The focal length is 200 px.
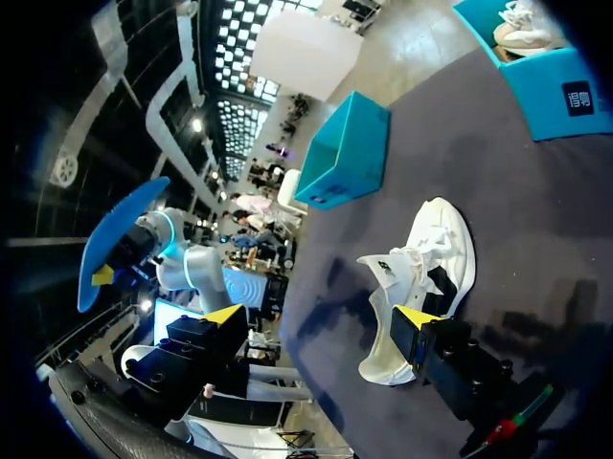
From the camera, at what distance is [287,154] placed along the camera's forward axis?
5.95 m

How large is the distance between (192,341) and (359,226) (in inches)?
20.51

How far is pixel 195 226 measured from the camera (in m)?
5.98

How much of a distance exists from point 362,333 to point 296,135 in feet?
21.61

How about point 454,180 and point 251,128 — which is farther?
point 251,128

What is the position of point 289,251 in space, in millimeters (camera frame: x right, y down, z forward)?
(-548, 312, 3654)

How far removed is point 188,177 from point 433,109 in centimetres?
735.2

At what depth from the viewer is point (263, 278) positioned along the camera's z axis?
3.26 meters

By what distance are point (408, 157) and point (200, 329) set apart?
498 millimetres

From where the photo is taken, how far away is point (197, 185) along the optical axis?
240.24 inches

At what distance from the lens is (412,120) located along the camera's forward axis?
43.0cm

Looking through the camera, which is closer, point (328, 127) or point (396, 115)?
point (396, 115)

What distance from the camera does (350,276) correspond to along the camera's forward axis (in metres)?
0.53

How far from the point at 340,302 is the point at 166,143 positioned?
635.1cm

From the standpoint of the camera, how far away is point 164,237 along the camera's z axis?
1.132 feet

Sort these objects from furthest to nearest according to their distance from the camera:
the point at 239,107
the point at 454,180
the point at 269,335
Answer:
1. the point at 239,107
2. the point at 269,335
3. the point at 454,180

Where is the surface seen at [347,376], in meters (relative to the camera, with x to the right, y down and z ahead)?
(0.066, 0.340, 0.395)

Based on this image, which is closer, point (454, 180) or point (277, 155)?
point (454, 180)

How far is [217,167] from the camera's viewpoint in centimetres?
639.6

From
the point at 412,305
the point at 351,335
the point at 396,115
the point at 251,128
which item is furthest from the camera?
the point at 251,128

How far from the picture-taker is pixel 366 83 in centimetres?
286.0

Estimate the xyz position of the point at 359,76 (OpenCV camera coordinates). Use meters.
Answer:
(0.844, -3.349, 3.240)

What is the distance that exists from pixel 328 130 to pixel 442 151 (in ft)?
1.73
